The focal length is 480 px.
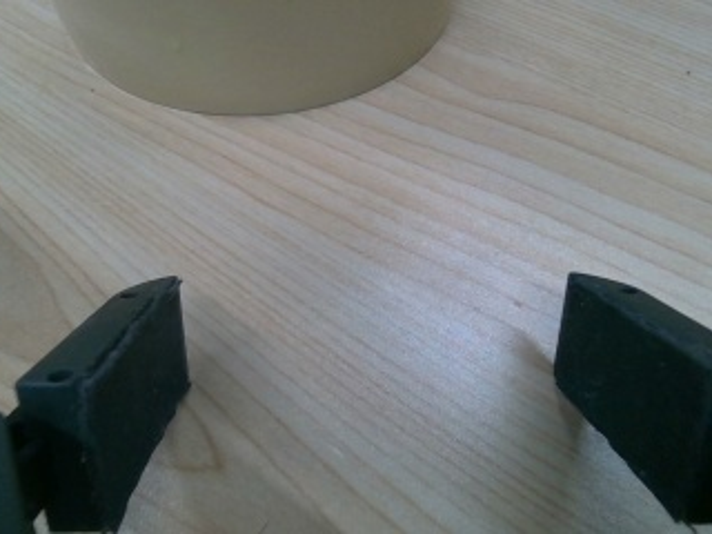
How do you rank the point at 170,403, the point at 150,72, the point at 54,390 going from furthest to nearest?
the point at 150,72, the point at 170,403, the point at 54,390

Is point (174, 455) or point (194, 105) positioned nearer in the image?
point (174, 455)

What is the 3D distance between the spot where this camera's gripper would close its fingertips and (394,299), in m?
0.007

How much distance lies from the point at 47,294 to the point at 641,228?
0.14 metres

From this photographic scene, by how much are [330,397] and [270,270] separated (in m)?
0.03

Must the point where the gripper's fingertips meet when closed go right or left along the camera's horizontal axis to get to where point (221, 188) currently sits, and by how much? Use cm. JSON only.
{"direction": "left", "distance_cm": 3.7}

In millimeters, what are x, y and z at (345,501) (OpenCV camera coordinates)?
(-2, 44, 89)

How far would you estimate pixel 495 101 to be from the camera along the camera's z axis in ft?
0.47

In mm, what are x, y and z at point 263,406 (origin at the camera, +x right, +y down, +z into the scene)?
(-19, 28, 97)

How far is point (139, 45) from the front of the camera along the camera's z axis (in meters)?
0.12

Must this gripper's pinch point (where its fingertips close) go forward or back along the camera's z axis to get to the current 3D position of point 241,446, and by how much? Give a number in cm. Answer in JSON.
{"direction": "back", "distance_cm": 2.0}

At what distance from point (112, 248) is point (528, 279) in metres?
0.10

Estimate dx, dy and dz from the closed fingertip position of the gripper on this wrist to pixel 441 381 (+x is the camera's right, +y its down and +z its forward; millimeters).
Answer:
(15, 15, -11)

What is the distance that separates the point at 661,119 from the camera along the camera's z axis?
142mm

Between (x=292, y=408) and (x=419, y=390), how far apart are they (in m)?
0.03

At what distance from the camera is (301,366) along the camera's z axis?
101mm

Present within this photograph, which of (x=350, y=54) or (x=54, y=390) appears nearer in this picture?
(x=54, y=390)

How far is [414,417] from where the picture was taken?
0.10 metres

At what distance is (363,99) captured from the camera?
5.52 inches

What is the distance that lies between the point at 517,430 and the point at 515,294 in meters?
0.03

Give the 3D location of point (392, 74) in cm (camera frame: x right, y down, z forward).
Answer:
(1.1, -5.7, 14.3)

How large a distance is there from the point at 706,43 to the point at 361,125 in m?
0.12

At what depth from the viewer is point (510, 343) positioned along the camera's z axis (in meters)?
0.11

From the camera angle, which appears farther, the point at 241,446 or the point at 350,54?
the point at 350,54

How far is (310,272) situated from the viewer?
0.11m

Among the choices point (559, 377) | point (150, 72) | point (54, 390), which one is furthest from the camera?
point (150, 72)

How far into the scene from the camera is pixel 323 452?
0.09 meters
